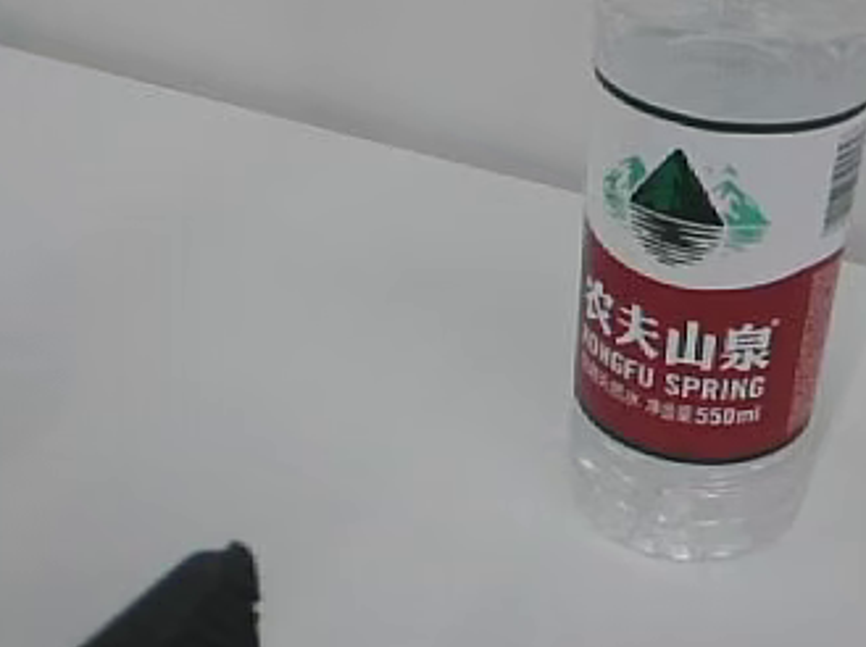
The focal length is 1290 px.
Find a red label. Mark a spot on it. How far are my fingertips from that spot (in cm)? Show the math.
Where the fingertips would meet: pixel (574, 596), depth ~ 12.1 cm
Red label: pixel (696, 374), depth ~ 30.0 cm
Forward = object depth - fingertip depth = 30.0 - 12.1 = 17.9 cm
Right of the fingertips ~ 2.6 cm
Down from the fingertips ~ -1.4 cm
Distance = sqrt(forward**2 + right**2 + down**2) = sqrt(17.9**2 + 2.6**2 + (-1.4)**2) = 18.1 cm
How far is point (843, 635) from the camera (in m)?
0.32
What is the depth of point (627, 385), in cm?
30.9
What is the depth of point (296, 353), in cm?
40.8
